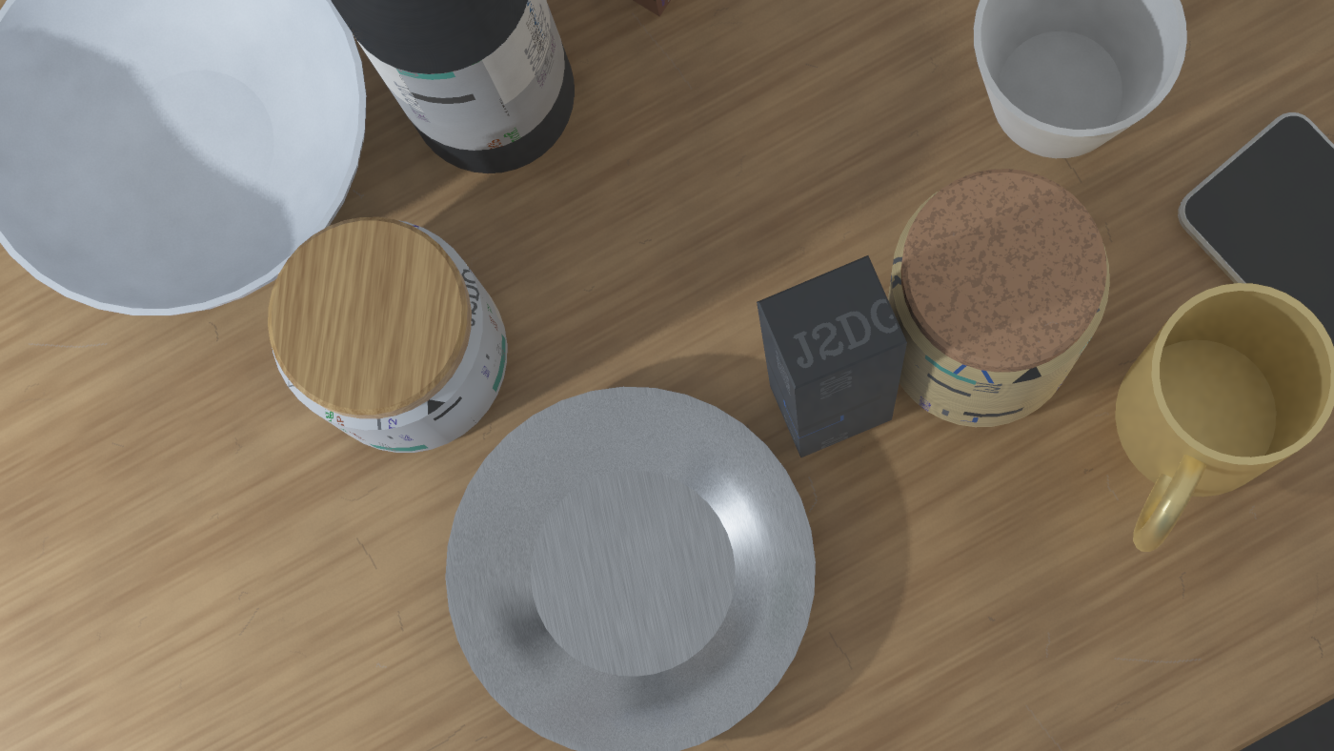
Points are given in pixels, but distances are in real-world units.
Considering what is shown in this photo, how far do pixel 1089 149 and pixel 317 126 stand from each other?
13.54 inches

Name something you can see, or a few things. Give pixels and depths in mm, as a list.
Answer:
- cup [1077, 67]: 981 mm
- plate [630, 571]: 958 mm

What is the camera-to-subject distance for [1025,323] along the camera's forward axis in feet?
2.705

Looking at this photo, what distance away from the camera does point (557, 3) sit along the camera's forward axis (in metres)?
1.008

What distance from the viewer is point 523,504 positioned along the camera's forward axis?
961mm

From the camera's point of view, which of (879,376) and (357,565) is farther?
(357,565)

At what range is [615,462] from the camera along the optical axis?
965 millimetres

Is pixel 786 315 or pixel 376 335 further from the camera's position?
pixel 376 335

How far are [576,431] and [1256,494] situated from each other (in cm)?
29.5

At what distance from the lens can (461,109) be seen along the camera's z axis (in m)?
0.896

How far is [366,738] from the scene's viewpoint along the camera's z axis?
95.8cm

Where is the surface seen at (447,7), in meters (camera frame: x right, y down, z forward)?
(-0.080, -0.134, 0.801)

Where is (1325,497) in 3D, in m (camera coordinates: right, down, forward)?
(0.283, 0.052, 0.946)

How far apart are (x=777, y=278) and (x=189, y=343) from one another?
26.7cm

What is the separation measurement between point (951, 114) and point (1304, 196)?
0.158 m

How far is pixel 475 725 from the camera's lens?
3.136 feet

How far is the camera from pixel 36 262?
37.59 inches

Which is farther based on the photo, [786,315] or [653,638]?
[653,638]
